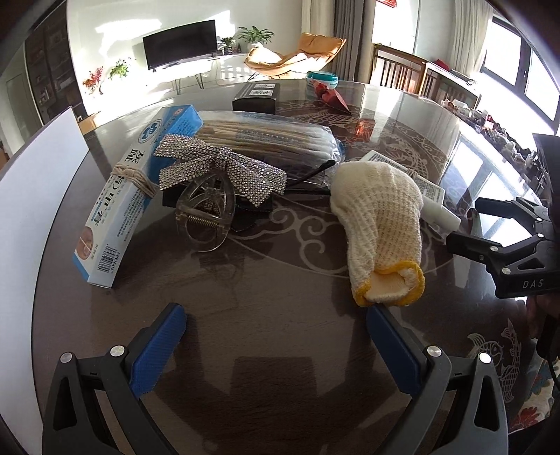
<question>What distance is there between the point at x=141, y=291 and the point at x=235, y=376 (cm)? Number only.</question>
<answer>8.6</answer>
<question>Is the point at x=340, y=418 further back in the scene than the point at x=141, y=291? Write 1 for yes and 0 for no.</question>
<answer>0</answer>
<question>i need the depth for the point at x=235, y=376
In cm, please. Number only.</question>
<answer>10.2</answer>
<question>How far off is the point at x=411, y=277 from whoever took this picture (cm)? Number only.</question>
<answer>9.9</answer>
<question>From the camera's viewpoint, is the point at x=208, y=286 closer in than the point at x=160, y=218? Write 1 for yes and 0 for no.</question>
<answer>1</answer>
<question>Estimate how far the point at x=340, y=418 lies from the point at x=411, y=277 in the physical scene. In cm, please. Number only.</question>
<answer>8.8</answer>
